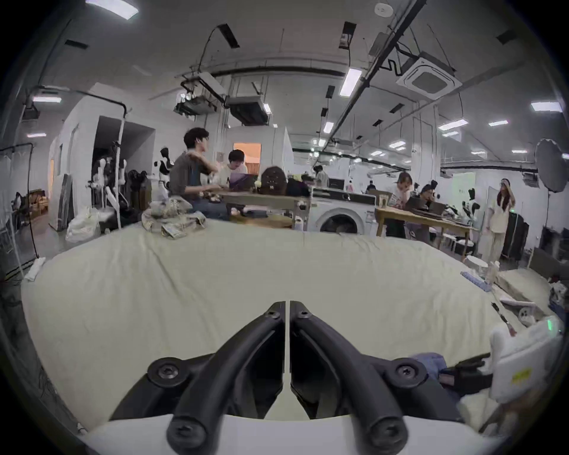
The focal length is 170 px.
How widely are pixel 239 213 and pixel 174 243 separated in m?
1.504

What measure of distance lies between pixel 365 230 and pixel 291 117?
7.472m

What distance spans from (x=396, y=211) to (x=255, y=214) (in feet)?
5.072

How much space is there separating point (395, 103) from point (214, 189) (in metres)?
8.043

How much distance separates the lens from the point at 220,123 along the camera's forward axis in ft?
16.836

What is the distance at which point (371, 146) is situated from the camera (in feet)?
23.742

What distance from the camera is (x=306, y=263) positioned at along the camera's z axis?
0.577 m

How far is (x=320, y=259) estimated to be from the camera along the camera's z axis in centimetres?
62.3

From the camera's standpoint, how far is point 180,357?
0.593 feet

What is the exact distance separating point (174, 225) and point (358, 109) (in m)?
8.630

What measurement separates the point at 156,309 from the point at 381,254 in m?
0.861

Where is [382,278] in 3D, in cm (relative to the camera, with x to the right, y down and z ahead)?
(32.9, 17.0, 49.2)

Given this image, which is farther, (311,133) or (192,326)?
(311,133)

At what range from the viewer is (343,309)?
1.143 feet

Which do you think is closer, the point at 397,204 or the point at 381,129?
the point at 397,204

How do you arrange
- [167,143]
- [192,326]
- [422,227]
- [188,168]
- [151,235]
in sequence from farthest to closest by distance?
1. [167,143]
2. [422,227]
3. [188,168]
4. [151,235]
5. [192,326]

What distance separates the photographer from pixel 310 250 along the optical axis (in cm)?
70.8

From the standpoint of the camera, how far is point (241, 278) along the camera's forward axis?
0.440 m

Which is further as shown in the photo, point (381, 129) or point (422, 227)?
point (381, 129)

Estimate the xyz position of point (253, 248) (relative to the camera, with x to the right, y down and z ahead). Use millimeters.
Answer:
(-126, 83, 660)

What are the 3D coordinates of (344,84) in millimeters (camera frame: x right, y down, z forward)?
(1364, -3283, 2783)

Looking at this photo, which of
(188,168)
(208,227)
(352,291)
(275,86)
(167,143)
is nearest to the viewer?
(352,291)

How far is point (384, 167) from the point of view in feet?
23.471
